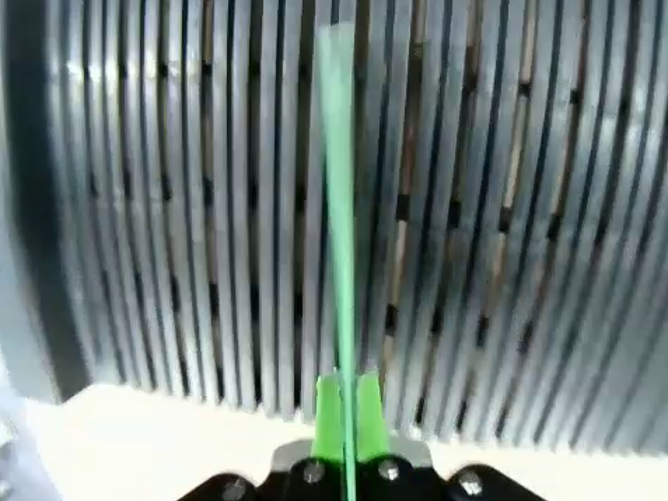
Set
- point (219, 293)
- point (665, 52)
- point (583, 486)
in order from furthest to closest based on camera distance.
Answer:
point (583, 486), point (219, 293), point (665, 52)

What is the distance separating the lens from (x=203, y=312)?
183 mm

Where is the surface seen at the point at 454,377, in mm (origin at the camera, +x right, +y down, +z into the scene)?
(44, 46, 178)

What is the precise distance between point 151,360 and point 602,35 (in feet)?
0.67

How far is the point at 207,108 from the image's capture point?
0.509 feet

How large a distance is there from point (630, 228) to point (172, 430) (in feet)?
0.73

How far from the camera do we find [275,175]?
0.519ft

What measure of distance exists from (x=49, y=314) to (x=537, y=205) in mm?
182

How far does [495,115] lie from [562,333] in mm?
78

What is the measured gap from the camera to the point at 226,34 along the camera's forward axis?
0.14m

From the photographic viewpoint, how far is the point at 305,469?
0.341 ft

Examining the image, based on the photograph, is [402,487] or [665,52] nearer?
[402,487]

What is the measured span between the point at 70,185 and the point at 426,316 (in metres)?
0.14

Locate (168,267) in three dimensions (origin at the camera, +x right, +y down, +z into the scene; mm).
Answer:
(-60, 6, 178)

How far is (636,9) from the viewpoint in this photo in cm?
12.0

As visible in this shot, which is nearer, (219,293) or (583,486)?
(219,293)

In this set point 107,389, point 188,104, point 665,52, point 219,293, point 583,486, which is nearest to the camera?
point 665,52

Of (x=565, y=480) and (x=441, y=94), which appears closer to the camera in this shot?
(x=441, y=94)

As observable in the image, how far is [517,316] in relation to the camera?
0.531 feet

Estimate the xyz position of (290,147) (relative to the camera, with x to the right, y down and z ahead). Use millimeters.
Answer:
(-13, -32, 153)

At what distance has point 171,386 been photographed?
0.669 feet

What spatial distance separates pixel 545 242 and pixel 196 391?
146 mm

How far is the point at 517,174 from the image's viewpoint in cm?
14.6
